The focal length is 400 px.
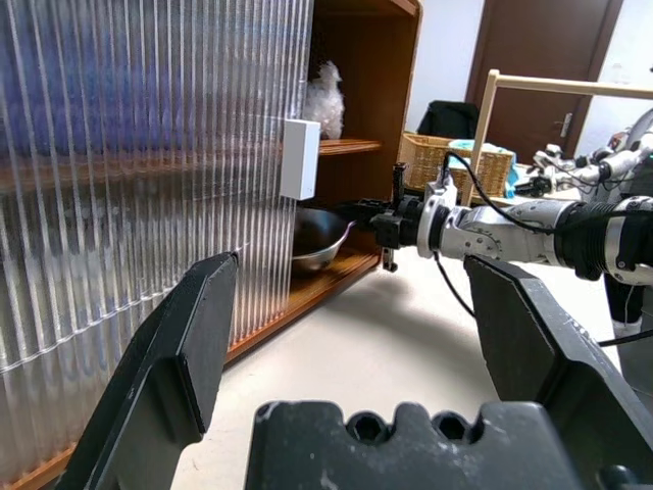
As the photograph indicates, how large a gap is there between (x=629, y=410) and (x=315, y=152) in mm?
290

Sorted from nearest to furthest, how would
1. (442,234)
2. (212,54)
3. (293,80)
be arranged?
(212,54)
(293,80)
(442,234)

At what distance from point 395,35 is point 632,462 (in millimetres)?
505

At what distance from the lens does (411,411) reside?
0.062m

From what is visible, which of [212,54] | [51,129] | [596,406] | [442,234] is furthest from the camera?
[442,234]

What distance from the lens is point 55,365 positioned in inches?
8.08

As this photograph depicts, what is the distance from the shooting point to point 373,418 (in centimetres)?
6.2

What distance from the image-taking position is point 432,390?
306 mm

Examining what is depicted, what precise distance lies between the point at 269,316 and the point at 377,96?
0.312 m

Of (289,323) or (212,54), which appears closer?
(212,54)

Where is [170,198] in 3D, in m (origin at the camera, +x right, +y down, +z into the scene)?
(-0.094, -0.029, 0.242)

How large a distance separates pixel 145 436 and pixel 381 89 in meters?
0.502

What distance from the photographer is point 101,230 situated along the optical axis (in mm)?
209

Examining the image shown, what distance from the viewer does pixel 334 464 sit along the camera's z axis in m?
0.054

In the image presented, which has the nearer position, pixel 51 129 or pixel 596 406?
pixel 596 406

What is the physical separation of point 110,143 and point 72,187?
0.029 m

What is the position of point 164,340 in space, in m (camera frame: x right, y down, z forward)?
(-0.028, 0.016, 0.070)

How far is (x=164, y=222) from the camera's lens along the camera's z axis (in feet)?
0.795

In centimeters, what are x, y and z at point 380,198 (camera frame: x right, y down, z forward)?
(7.1, -6.4, 53.8)

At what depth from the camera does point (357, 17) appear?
1.593ft

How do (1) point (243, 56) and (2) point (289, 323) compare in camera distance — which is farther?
(2) point (289, 323)

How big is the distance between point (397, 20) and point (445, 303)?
33.3cm

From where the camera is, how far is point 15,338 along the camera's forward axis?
0.186 meters
